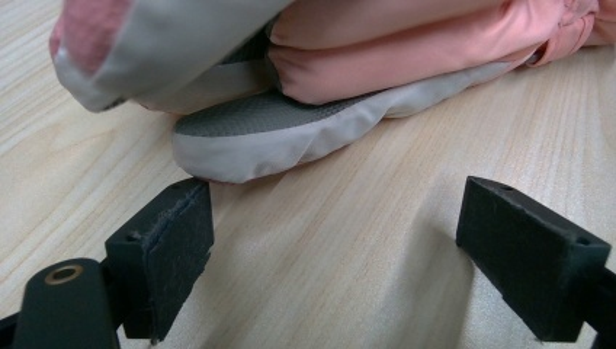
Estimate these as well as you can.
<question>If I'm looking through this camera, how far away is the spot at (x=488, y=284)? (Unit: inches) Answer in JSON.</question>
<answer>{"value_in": 3.9}</answer>
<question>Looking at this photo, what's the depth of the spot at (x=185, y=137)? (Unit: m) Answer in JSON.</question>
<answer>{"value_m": 0.083}</answer>
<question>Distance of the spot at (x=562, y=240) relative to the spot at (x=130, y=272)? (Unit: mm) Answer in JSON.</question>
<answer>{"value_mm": 79}</answer>
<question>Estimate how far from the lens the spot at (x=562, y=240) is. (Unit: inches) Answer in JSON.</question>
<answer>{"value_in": 2.1}</answer>
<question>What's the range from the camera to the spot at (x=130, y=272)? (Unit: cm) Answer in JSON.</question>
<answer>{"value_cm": 6.1}</answer>
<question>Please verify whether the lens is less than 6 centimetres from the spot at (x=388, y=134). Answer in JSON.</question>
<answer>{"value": false}</answer>
